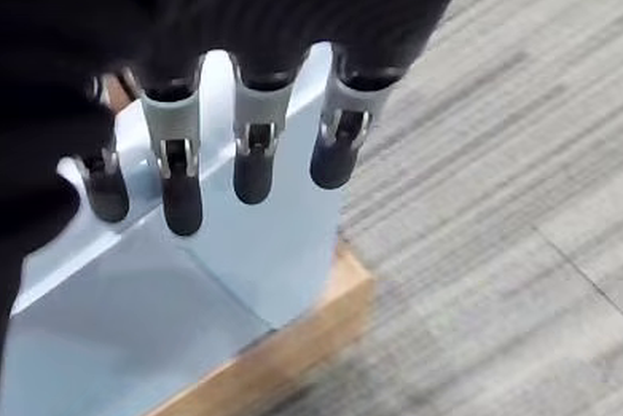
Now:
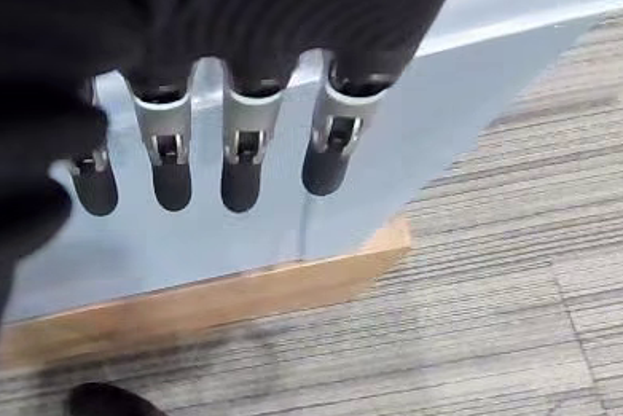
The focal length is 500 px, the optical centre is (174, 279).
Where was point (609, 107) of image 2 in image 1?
[523, 62]
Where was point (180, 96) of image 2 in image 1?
on the gripper
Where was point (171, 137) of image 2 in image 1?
on the gripper
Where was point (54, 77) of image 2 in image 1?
on the gripper
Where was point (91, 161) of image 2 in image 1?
on the gripper
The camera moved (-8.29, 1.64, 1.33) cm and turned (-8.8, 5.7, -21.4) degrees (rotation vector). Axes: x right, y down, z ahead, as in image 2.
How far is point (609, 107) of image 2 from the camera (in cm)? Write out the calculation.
Match in image 1: (523, 62)
Lens distortion: small
With the camera's turn undone = (523, 62) rotated by (8.8, -5.7, 21.4) degrees = (538, 122)
Parallax in x = 538 - 609 = -71 px
Pixels from centre = 538 - 174 = 364 px
Depth = (focal length * move right - pixels from centre * move ahead) / parallax = (500 * (-8.29) - 364 * 1.33) / (-71) = (-4145 - 484.12) / (-71) = -4629.12 / (-71) = 65.2 cm
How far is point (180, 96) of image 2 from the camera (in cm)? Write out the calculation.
Match in image 1: it moves with the camera, so can't triangulate
Depth by eye ~ 12.7 cm
